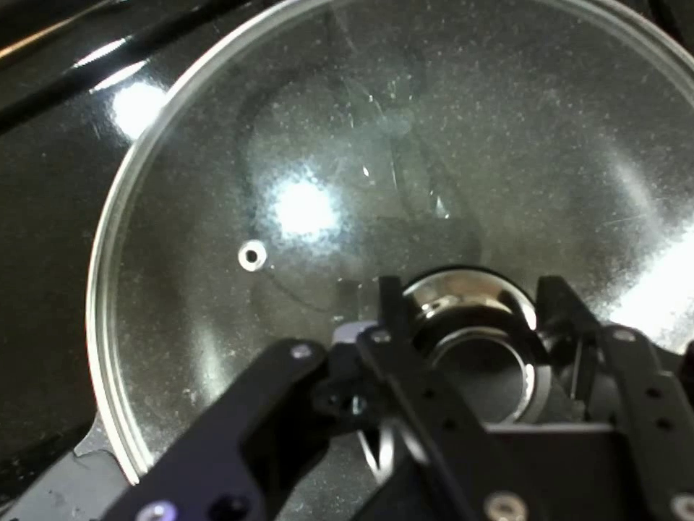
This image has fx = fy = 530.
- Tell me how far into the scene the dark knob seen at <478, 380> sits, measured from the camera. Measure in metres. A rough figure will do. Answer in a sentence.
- Relative to the camera, the dark knob seen at <478, 380> sits at a depth of 0.16 metres.
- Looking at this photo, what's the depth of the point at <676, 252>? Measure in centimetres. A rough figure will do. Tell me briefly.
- The point at <676, 252> is at a depth of 23 centimetres.
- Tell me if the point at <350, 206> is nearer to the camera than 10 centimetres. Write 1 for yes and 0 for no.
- 0
